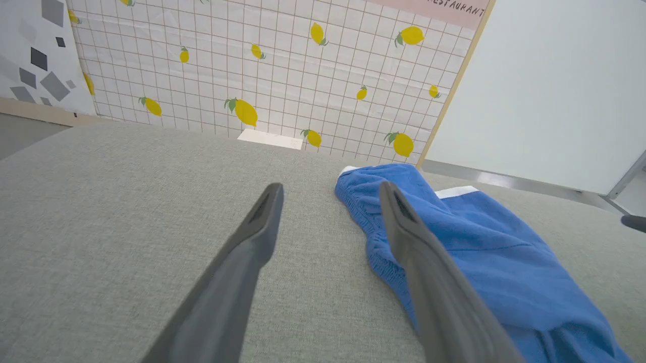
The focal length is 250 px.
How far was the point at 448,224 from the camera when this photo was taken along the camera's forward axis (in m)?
0.23

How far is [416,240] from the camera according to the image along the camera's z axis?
0.08 m

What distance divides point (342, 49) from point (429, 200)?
607 millimetres

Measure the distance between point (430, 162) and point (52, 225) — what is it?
1217mm

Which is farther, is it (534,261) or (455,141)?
(455,141)

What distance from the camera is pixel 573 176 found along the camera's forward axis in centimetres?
116.3

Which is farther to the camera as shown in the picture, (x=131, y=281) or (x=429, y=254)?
(x=131, y=281)

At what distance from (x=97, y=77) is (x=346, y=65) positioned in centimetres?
85.4

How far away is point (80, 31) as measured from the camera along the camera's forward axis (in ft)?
2.42

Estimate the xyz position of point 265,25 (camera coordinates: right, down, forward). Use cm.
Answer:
(-16.5, -43.2, 72.3)

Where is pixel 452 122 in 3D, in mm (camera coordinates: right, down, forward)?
(561, -212, 1046)

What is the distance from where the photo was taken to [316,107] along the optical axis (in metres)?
0.85

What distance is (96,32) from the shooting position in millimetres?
738

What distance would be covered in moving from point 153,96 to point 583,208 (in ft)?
3.98

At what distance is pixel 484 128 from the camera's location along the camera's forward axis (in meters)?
1.05

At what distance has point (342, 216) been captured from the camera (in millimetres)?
277

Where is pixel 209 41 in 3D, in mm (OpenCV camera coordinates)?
(-345, -402, 748)

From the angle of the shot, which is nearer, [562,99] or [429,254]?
[429,254]

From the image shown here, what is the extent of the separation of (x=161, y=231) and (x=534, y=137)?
1402mm

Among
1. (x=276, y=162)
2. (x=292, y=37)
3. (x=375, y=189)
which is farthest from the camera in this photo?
(x=292, y=37)

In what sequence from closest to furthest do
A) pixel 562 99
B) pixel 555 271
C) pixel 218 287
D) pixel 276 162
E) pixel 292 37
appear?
pixel 218 287 < pixel 555 271 < pixel 276 162 < pixel 292 37 < pixel 562 99

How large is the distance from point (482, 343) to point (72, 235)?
285 millimetres

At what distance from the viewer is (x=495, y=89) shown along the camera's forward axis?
966mm
